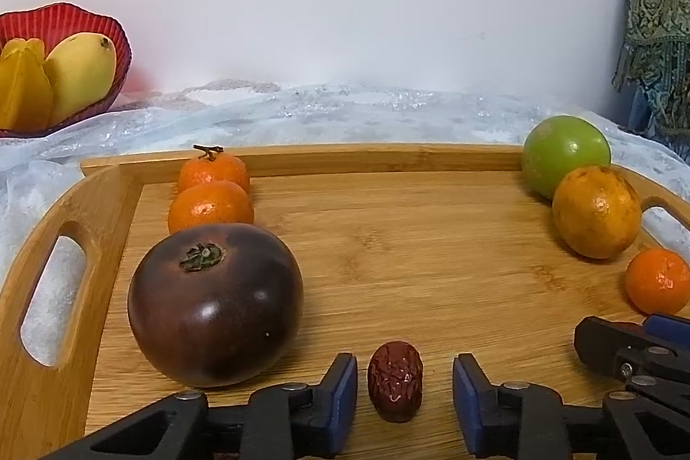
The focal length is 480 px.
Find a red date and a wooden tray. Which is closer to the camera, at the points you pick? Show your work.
Red date: pixel (395, 380), depth: about 15.7 cm
Wooden tray: pixel (411, 254), depth: about 24.3 cm
Compare the depths: 15.7 < 24.3
Answer: red date
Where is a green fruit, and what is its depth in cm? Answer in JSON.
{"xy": [566, 154], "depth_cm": 27.7}
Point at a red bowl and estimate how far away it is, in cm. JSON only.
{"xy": [56, 24], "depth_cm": 39.3}
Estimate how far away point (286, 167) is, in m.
0.290
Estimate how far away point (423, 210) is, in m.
0.279
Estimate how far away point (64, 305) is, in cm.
17.8
